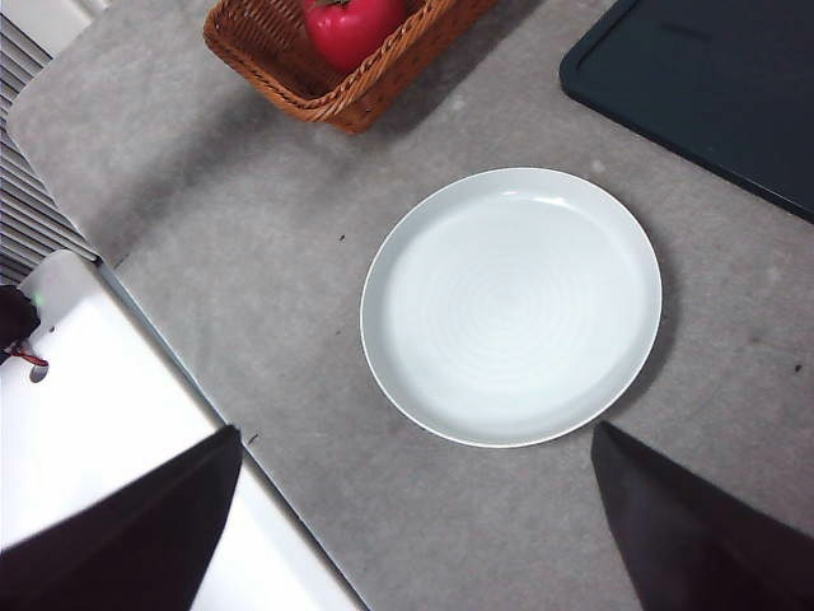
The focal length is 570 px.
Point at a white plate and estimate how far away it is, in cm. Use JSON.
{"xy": [511, 307], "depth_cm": 36.4}
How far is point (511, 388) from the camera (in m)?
0.344
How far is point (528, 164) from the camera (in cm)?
40.5
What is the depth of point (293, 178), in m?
0.474
